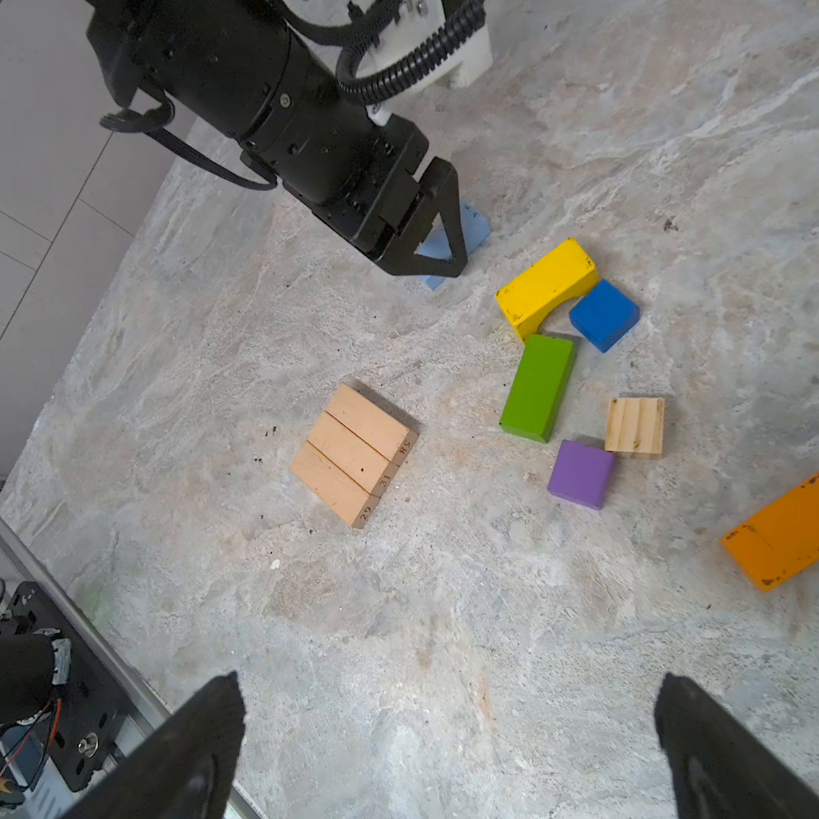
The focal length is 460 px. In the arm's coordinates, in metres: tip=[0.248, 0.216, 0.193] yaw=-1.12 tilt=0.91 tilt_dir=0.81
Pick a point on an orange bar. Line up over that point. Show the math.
Orange bar: pixel (799, 527)
Spot straight below the gripper: (577, 656)
Error right in the picture ≈ 0.109 m
Error up in the picture ≈ 0.054 m
Picture right, in the arm's axes = (cos(yaw), sin(yaw)) = (cos(-1.12), sin(-1.12)) = (0.436, -0.900)
Picture up, in the arm's axes = (-sin(yaw), cos(yaw)) = (0.900, 0.436)
Move = error right × picture right + error up × picture up = 0.109 × (0.436, -0.900) + 0.054 × (0.900, 0.436) = (0.096, -0.075) m
Target = tip + move = (0.248, 0.216) + (0.096, -0.075) = (0.344, 0.141) m
Length of the move = √(0.096² + (-0.075)²) = 0.122 m
Already lined up (within 0.02 m)? 0.122 ≥ 0.02, so no
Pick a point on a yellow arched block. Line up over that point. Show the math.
Yellow arched block: pixel (547, 288)
Spot straight below the gripper: (577, 656)
Error right in the picture ≈ 0.009 m (measured parallel to the ground, though from here the point appears left of the landing spot)
Error up in the picture ≈ 0.197 m
Picture right, in the arm's axes = (cos(yaw), sin(yaw)) = (cos(-1.12), sin(-1.12)) = (0.436, -0.900)
Picture up, in the arm's axes = (-sin(yaw), cos(yaw)) = (0.900, 0.436)
Move = error right × picture right + error up × picture up = 0.009 × (0.436, -0.900) + 0.197 × (0.900, 0.436) = (0.181, 0.078) m
Target = tip + move = (0.248, 0.216) + (0.181, 0.078) = (0.429, 0.294) m
Length of the move = √(0.181² + 0.078²) = 0.197 m
Already lined up (within 0.02 m)? 0.197 ≥ 0.02, so no
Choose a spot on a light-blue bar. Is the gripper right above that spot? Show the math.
Light-blue bar: pixel (475, 226)
Spot straight below the gripper: (577, 656)
Error right in the picture ≈ -0.040 m
Error up in the picture ≈ 0.271 m
Picture right, in the arm's axes = (cos(yaw), sin(yaw)) = (cos(-1.12), sin(-1.12)) = (0.436, -0.900)
Picture up, in the arm's axes = (-sin(yaw), cos(yaw)) = (0.900, 0.436)
Move = error right × picture right + error up × picture up = -0.040 × (0.436, -0.900) + 0.271 × (0.900, 0.436) = (0.226, 0.154) m
Target = tip + move = (0.248, 0.216) + (0.226, 0.154) = (0.474, 0.370) m
Length of the move = √(0.226² + 0.154²) = 0.273 m
Lined up (within 0.02 m)? 0.273 ≥ 0.02, so no
